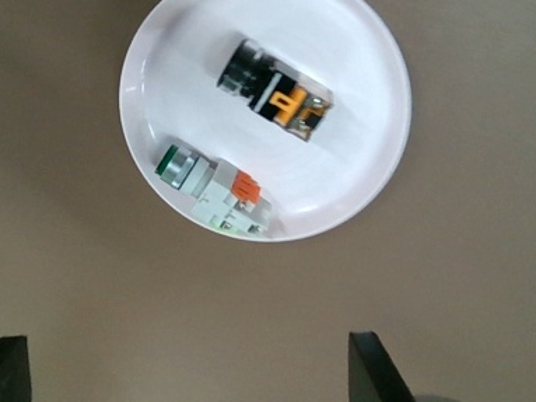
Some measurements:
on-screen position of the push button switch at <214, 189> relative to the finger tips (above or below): above
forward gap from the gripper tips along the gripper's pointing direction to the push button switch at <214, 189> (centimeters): 19
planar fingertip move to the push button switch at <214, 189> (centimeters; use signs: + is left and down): [-1, -1]
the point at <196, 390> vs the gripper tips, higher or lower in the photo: lower
